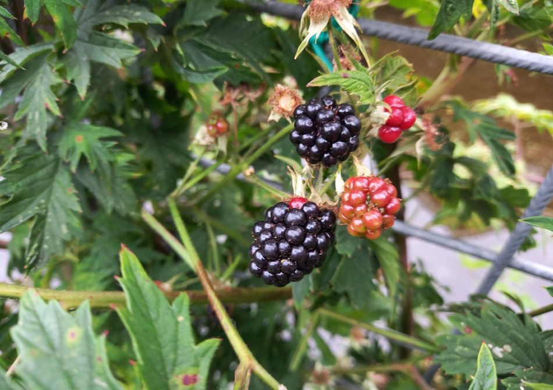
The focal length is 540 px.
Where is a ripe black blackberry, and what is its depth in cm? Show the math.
Position in the image: (290, 241)
Edges: (256, 276), (323, 208)
Span in the image = sqrt((323 - 256)^2 + (276 - 208)^2) = 95 px
Physical span: about 2.6 cm
Depth = focal length * physical span / span in the image = 540 * 2.6 / 95 = 14.8 cm
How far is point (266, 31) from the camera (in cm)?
19.7
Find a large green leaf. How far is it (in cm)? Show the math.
Position in the image: (487, 135)
Edges: (455, 101), (514, 173)
Span in the image = sqrt((514 - 455)^2 + (173 - 101)^2) = 93 px
Physical span: about 3.6 cm
Depth = focal length * physical span / span in the image = 540 * 3.6 / 93 = 20.9 cm
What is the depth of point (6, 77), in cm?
17.6
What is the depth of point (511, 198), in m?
0.231
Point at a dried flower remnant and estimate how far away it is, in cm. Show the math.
Position in the image: (283, 102)
Edges: (269, 121), (291, 89)
Span in the image = sqrt((291 - 269)^2 + (121 - 89)^2) = 39 px
Physical span: about 1.2 cm
Depth = focal length * physical span / span in the image = 540 * 1.2 / 39 = 16.6 cm
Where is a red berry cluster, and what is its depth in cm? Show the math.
Position in the image: (368, 205)
Edges: (360, 236), (376, 176)
Span in the image = sqrt((376 - 360)^2 + (236 - 176)^2) = 62 px
Physical span: about 1.7 cm
Depth = focal length * physical span / span in the image = 540 * 1.7 / 62 = 14.8 cm
